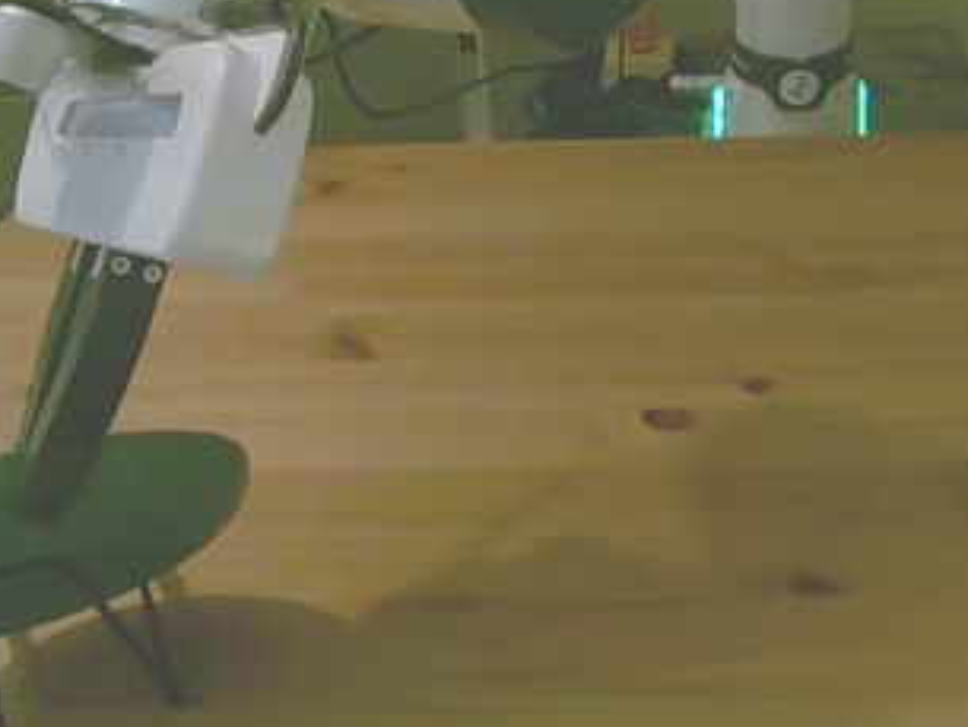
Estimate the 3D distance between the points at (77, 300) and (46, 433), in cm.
4.8
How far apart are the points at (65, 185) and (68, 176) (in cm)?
0.4
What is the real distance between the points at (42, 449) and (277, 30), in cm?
17.4
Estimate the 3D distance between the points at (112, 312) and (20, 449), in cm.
6.2
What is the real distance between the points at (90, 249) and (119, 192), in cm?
4.2
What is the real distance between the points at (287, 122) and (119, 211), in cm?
7.0
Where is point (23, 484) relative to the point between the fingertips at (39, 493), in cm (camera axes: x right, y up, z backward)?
0.1, 0.6, 1.4
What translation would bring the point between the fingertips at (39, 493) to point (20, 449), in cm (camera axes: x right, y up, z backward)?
-0.5, 1.7, 0.3
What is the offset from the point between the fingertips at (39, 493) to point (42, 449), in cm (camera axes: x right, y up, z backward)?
0.7, 1.8, 1.3
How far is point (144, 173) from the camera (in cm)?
40.3
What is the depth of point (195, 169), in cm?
37.2
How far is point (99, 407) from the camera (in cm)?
44.1
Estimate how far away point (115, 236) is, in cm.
41.0
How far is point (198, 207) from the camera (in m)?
0.372
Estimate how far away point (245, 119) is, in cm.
38.2
